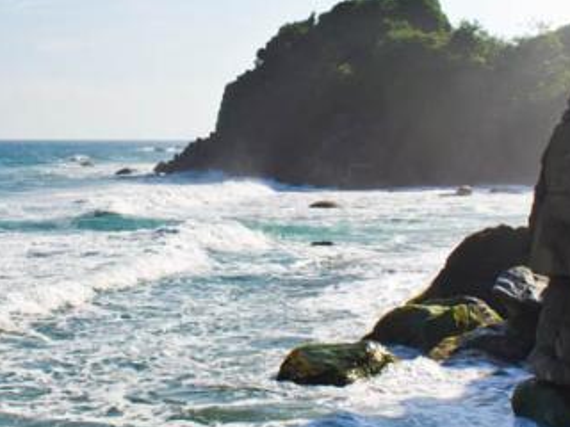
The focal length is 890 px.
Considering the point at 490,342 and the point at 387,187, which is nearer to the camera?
the point at 490,342

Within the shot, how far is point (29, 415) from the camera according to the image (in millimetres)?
12620

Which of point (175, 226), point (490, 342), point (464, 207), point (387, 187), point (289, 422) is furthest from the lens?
point (387, 187)

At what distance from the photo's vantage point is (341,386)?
14190mm

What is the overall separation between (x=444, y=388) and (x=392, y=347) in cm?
229

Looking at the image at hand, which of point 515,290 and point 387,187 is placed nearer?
point 515,290

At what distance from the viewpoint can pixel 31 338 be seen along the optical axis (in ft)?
57.7

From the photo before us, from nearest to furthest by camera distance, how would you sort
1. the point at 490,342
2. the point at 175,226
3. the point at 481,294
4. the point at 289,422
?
1. the point at 289,422
2. the point at 490,342
3. the point at 481,294
4. the point at 175,226

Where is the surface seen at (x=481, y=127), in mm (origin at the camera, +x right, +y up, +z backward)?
(15891, 7166, -73934)

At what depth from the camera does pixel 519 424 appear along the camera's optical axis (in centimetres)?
1258

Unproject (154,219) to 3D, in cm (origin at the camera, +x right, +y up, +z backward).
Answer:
(-608, -28, -4086)

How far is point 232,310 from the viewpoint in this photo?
67.3ft

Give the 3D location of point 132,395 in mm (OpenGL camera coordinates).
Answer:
(-2333, -2753, -13661)

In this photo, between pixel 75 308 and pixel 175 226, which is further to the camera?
pixel 175 226

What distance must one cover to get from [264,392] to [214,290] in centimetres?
956

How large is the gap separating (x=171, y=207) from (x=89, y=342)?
31.7 meters

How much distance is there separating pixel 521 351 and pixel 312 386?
4105 mm

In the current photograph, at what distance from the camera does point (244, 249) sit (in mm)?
32091

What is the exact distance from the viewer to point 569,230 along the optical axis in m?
12.5

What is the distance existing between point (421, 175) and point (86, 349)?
59486mm

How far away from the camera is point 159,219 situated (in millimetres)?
41071

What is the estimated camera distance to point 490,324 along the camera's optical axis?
16887 millimetres

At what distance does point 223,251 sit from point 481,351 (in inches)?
642
